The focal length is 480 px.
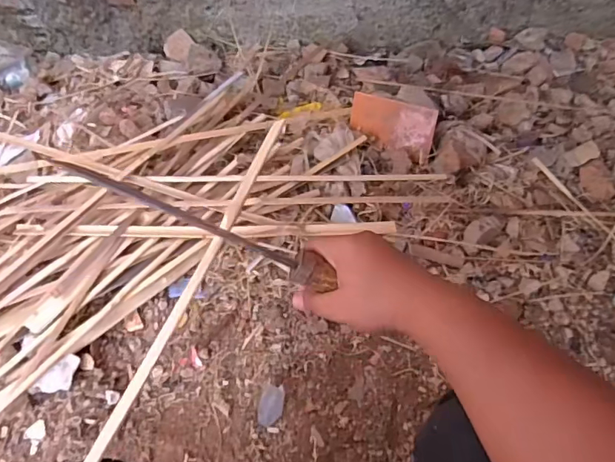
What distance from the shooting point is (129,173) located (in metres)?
0.997

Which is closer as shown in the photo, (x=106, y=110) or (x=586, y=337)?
(x=586, y=337)

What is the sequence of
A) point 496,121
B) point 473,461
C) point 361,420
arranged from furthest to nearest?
point 496,121 → point 361,420 → point 473,461

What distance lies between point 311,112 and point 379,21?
37.8 centimetres

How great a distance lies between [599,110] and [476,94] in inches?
12.05

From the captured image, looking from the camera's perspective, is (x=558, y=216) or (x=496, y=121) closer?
(x=558, y=216)

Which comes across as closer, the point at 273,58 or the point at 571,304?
the point at 571,304

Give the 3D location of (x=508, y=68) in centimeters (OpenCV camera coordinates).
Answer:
(56.0, -45.2, 126.9)

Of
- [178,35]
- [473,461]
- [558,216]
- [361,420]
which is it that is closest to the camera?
[473,461]

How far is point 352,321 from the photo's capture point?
0.415 m

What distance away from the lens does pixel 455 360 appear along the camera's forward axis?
355mm

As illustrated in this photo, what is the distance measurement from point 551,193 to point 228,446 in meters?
0.807

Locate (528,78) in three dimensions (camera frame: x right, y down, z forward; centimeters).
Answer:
(60.0, -41.2, 123.5)

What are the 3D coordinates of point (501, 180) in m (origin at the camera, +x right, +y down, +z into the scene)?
(0.429, -0.112, 1.026)

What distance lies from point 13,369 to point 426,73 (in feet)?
3.765

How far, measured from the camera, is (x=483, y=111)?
116.7cm

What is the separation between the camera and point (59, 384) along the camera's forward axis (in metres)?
0.861

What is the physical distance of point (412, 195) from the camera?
102.5cm

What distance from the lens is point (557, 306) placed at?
0.883 m

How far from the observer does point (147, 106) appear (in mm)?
1226

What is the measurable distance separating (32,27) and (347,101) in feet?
3.050

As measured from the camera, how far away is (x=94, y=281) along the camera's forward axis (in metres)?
0.922

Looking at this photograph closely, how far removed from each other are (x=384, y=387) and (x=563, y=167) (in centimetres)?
62.6
